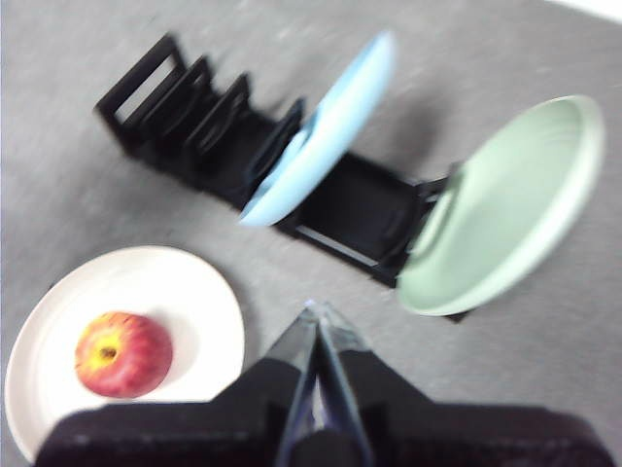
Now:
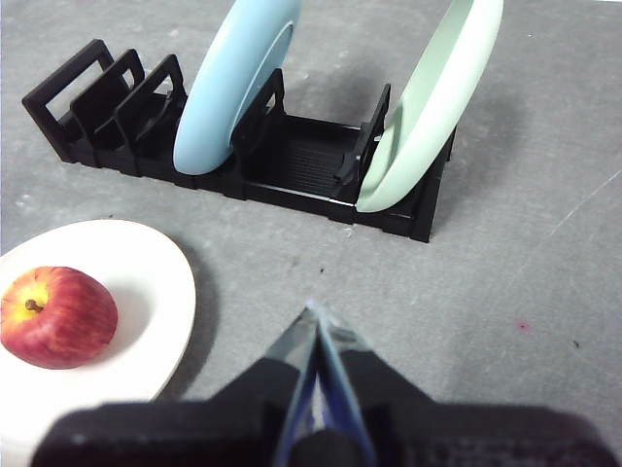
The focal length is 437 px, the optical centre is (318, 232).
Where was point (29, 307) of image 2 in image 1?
[104, 355]
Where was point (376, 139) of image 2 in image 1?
[430, 200]
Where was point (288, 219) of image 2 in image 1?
[332, 270]
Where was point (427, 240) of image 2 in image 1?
[457, 321]
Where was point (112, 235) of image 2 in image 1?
[171, 264]
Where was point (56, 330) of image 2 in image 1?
[127, 381]
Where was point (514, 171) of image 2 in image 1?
[558, 261]
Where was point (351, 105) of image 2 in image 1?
[414, 142]
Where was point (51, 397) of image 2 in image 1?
hidden
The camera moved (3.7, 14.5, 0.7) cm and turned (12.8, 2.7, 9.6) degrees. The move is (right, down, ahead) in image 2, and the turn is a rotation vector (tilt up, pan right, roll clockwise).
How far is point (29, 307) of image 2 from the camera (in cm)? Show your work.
In image 1: (104, 355)
Lens distortion: small
With the camera's turn undone = (104, 355) rotated by (-12.8, -2.7, -9.6) degrees = (89, 516)
Parallax in y = 516 - 307 = 209 px
Pixels from centre = 516 - 232 = 284 px
Depth = (focal length * move down - pixels from centre * move ahead) / parallax = (437 * 14.5 - 284 * 0.7) / 209 = (6336.5 - 198.8) / 209 = 6137.7 / 209 = 29.4 cm
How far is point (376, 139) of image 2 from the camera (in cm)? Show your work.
In image 1: (430, 200)
Lens distortion: small
With the camera's turn undone = (430, 200) rotated by (-12.8, -2.7, -9.6) degrees = (410, 281)
Parallax in y = 281 - 139 = 142 px
Pixels from centre = 281 - 232 = 49 px
Depth = (focal length * move down - pixels from centre * move ahead) / parallax = (437 * 14.5 - 49 * 0.7) / 142 = (6336.5 - 34.3) / 142 = 6302.2 / 142 = 44.4 cm
